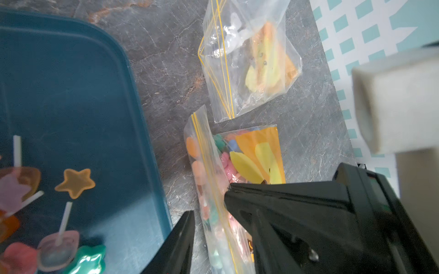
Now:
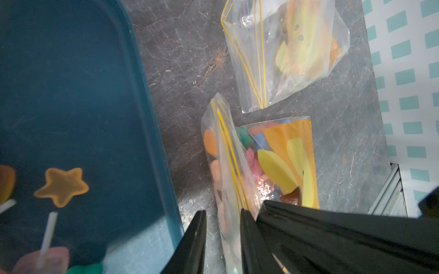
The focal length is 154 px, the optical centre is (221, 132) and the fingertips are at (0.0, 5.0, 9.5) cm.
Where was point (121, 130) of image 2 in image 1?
[120, 140]
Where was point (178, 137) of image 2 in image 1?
[165, 145]
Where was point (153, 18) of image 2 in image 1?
[144, 54]
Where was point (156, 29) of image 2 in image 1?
[147, 62]
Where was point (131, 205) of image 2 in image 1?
[128, 199]
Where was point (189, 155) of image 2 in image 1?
[175, 159]
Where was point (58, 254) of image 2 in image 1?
[71, 236]
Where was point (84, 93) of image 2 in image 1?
[92, 113]
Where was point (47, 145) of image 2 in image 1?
[65, 152]
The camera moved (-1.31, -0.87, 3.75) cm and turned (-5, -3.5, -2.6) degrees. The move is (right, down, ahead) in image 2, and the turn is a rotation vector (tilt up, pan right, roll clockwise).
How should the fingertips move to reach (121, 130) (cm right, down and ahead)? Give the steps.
In image 1: (120, 140)
Lens distortion: small
With the camera's turn undone = (120, 140) rotated by (5, 3.5, 2.6) degrees = (133, 122)
Shift in x = 133 - 121 = 12 px
Pixels from centre = 133 - 221 = -88 px
Depth = (focal length * move right - pixels from centre * move ahead) / shift = (154 * (-1.31) - (-88) * 3.75) / 12 = (-201.74 - (-330)) / 12 = 128.26 / 12 = 10.7 cm
Right of the camera = (x - centre x) * depth / focal length = (121 - 221) * 10.7 / 154 = -6.9 cm
Down from the camera = (y - centre y) * depth / focal length = (130 - 132) * 10.7 / 154 = -0.1 cm
Offset = (right, down, depth) - fingertips = (-6.9, -0.1, 10.7) - (0.0, 5.0, 9.5) = (-6.9, -5.1, 1.2) cm
Between the fingers? no
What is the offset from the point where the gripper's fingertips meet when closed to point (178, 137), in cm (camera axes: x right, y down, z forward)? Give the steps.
In image 1: (165, 145)
Lens distortion: small
With the camera's turn undone = (165, 145) rotated by (5, 3.5, 2.6) degrees = (175, 129)
Shift in y = 129 - 137 = -8 px, too small to triangulate
Estimated depth ~ 13.3 cm
Right of the camera = (x - centre x) * depth / focal length = (178 - 221) * 13.3 / 154 = -3.7 cm
Down from the camera = (y - centre y) * depth / focal length = (137 - 132) * 13.3 / 154 = 0.4 cm
Offset = (right, down, depth) - fingertips = (-3.7, 0.4, 13.3) - (0.0, 5.0, 9.5) = (-3.7, -4.6, 3.8) cm
Between the fingers? no
